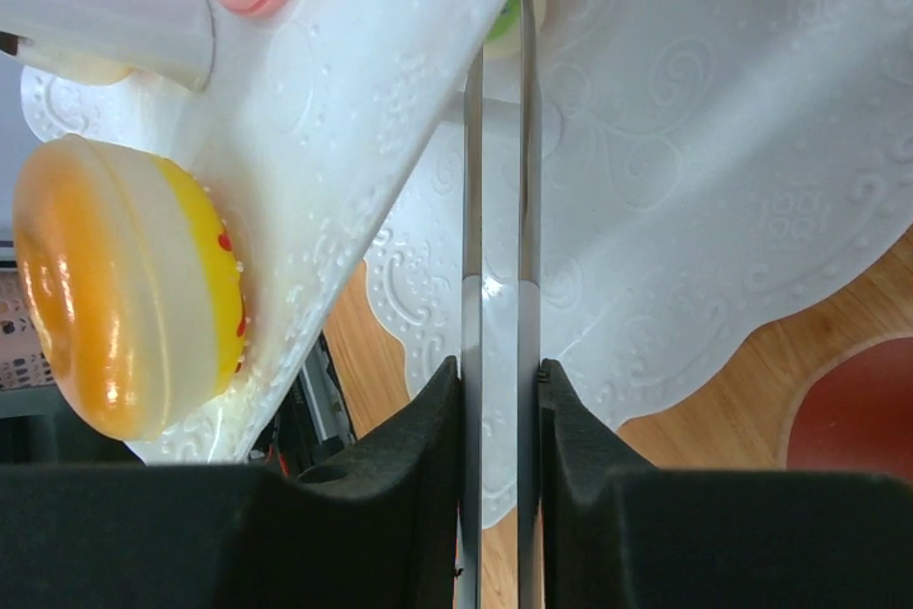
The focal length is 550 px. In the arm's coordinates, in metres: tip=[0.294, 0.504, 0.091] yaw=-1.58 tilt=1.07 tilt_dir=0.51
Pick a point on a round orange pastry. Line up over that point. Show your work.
Round orange pastry: pixel (128, 267)
Where the gripper would land: (623, 356)
Error right in the image ≈ -0.023 m
Error up in the image ≈ 0.026 m
Image right, in the arm's axes = (cos(yaw), sin(yaw)) = (cos(-1.58), sin(-1.58)) = (-0.009, -1.000)
Image up, in the arm's axes = (-sin(yaw), cos(yaw)) = (1.000, -0.009)
Move = error right × image right + error up × image up = -0.023 × (-0.009, -1.000) + 0.026 × (1.000, -0.009) = (0.026, 0.023) m
Target = tip + move = (0.294, 0.504) + (0.026, 0.023) = (0.320, 0.527) m
Length of the move = √(0.026² + 0.023²) = 0.035 m
Lined up already (within 0.02 m)? 0.035 ≥ 0.02, so no
